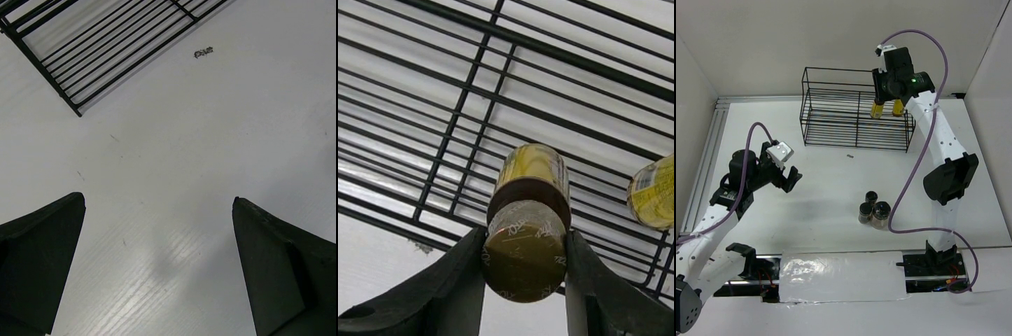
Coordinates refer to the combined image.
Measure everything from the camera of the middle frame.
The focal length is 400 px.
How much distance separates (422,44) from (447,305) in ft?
1.260

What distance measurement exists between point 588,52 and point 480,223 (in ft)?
0.699

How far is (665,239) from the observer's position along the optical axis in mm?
401

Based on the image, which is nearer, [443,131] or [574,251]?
[574,251]

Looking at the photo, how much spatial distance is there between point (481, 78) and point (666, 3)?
0.700 feet

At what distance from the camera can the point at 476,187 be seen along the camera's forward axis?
420 millimetres

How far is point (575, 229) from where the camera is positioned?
0.412 m

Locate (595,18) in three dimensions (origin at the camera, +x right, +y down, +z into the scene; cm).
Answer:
(9.6, -15.8, 42.7)

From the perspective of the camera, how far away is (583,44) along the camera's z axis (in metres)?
0.426

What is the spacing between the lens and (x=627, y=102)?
416mm

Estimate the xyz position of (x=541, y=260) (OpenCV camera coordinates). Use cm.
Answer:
(1.2, 3.2, 13.6)

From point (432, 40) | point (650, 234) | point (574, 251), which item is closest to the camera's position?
point (574, 251)

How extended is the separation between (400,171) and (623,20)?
0.269 metres

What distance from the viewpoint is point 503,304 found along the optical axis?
413 millimetres

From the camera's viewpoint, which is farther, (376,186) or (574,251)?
(376,186)

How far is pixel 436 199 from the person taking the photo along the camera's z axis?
0.423 m

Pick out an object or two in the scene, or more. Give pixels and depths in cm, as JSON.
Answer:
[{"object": "held bottle", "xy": [530, 185], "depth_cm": 17.1}]

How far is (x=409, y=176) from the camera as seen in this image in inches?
16.73
